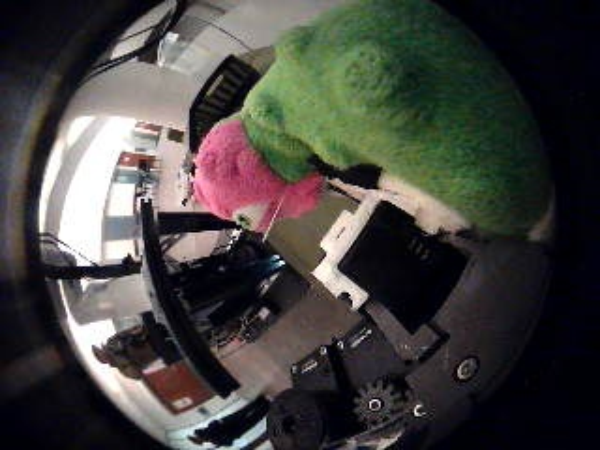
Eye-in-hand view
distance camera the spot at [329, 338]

Looking through the camera, the spot at [329, 338] is about 0.812 m away.

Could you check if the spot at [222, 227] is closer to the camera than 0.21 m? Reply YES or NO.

NO

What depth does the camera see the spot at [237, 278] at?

The distance between the lens and the spot at [237, 278] is 0.304 m.

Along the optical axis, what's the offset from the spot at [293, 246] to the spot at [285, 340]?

The depth gap between the spot at [293, 246] and the farther spot at [285, 340] is 0.657 m.

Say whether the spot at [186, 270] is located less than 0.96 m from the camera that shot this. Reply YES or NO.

YES

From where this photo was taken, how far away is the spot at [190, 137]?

The distance between the lens and the spot at [190, 137] is 0.353 m.

